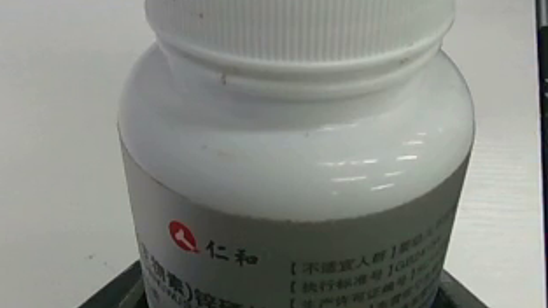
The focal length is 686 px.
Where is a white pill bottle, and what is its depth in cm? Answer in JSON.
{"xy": [293, 210], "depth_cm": 8.1}
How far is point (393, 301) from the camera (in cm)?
9.6
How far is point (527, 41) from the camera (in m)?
0.448
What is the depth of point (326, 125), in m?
0.080
